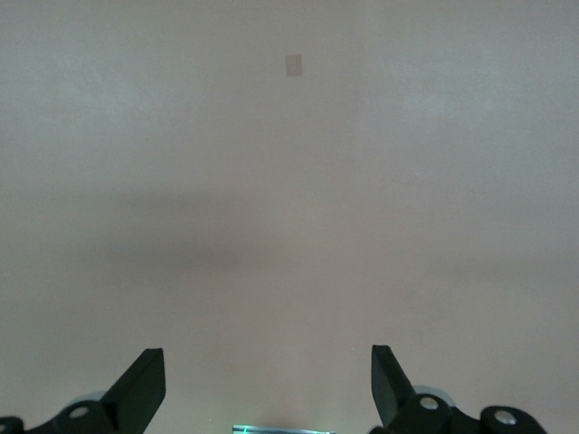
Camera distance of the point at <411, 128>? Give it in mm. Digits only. 513
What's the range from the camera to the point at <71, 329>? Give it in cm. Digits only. 62.6
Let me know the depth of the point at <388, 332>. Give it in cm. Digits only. 59.9
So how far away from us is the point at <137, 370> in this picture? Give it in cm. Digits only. 12.9
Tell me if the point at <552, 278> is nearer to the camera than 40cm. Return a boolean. False
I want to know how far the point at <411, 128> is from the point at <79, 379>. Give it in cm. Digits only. 73.3
